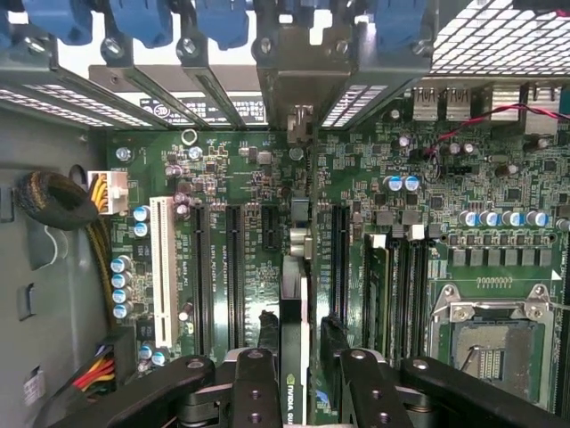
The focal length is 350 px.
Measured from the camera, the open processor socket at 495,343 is 213 millimetres away.
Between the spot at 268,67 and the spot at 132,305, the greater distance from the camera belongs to the spot at 132,305.
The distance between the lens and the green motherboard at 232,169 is 204 millimetres.
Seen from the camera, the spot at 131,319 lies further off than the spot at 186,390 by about 119 millimetres.
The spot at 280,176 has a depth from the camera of 205 millimetres.
